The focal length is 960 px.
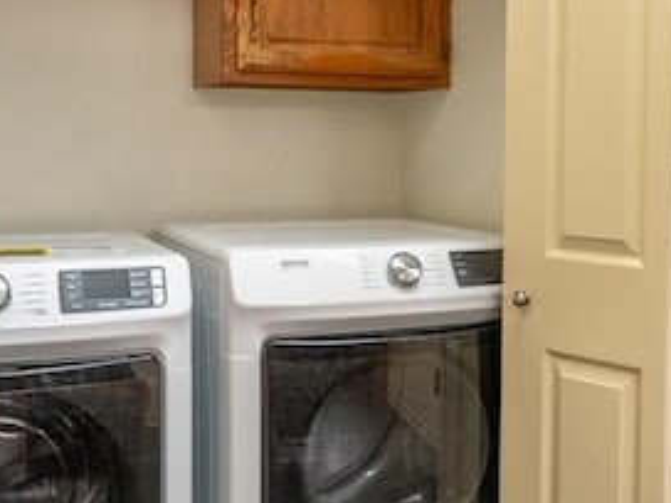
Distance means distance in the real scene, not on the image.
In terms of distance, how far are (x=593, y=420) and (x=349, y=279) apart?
0.54 meters

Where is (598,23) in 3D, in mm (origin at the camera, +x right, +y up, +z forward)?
(494, 429, 1770)

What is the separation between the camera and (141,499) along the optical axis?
183 cm

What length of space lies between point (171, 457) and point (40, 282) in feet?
1.33

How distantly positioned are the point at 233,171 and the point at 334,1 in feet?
1.82

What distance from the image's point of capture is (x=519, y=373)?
2.00m

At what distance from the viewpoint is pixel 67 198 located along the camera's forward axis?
2484 millimetres

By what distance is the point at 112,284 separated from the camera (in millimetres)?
1797

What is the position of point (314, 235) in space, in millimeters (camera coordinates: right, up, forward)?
(-47, 40, 2232)

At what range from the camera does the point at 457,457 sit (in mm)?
2076

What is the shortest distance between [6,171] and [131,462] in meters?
0.95

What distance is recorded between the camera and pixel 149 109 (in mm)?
2544

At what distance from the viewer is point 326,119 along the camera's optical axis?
2.76 metres

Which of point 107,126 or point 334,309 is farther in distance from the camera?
point 107,126

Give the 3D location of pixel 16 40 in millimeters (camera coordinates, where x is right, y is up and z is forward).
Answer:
(-793, 527, 2393)

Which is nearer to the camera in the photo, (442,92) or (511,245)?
(511,245)

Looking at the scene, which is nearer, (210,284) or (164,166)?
(210,284)

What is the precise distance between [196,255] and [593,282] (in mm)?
824

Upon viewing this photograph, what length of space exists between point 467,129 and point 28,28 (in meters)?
1.15

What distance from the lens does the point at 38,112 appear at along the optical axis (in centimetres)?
244

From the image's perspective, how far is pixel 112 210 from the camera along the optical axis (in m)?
2.54
